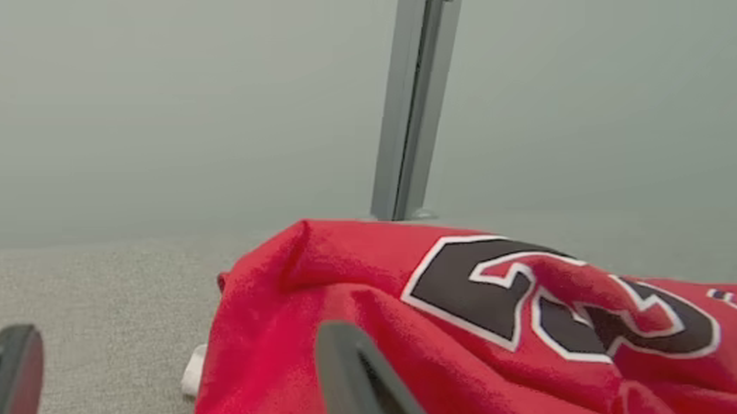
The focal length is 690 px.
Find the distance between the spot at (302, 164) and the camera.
76 cm.
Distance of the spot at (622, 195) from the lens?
91 cm.
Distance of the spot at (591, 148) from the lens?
88 cm.
